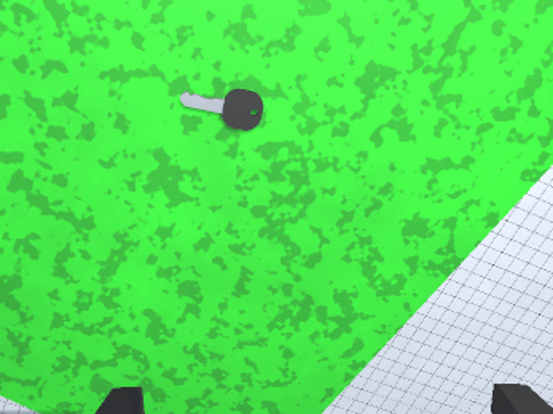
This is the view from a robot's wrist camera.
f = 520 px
Is it more than 19 centimetres from the camera to the key near 230,107? (yes/no)
yes

Let me know the depth of point 184,175. [centimeters]
29.9 centimetres

I'd like the distance from the camera to point 257,271. [centimeters]
33.3 centimetres

